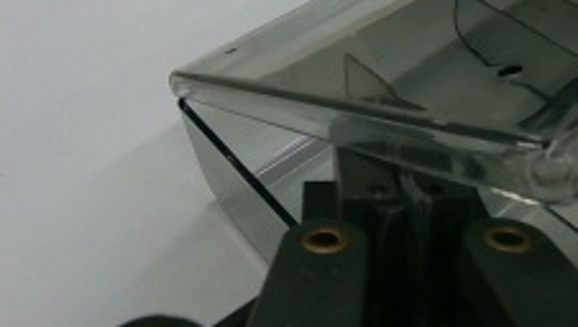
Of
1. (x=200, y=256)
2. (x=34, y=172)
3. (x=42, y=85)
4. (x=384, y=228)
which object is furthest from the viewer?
(x=42, y=85)

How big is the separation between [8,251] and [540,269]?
6.70 inches

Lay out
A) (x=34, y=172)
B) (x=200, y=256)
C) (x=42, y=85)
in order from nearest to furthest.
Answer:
(x=200, y=256) < (x=34, y=172) < (x=42, y=85)

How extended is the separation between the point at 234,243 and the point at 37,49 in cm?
13.8

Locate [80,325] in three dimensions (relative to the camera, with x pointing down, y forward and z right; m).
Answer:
(0.046, 0.168, -0.059)

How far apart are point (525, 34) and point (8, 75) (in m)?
0.22

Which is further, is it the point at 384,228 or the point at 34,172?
the point at 34,172

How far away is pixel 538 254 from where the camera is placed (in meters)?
0.07

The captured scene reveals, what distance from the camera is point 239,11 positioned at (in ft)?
0.84

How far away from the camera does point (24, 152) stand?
21.1 centimetres

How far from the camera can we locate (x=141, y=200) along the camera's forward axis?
193mm

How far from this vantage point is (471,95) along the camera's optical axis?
0.672 feet

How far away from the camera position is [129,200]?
0.19 meters

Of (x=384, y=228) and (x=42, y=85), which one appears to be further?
(x=42, y=85)

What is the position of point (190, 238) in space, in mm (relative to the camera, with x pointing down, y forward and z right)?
(24, 183, -31)

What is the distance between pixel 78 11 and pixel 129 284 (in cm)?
15.0

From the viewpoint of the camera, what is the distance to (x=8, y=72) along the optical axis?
0.24 m

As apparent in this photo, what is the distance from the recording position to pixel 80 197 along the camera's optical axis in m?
0.20

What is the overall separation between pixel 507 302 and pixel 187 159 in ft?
0.51

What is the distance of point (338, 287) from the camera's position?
6.3 centimetres

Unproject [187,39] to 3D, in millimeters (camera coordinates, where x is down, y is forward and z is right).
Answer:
(-55, 245, -44)

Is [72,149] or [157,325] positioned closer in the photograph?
[157,325]

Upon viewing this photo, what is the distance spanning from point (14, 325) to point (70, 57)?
0.12 metres
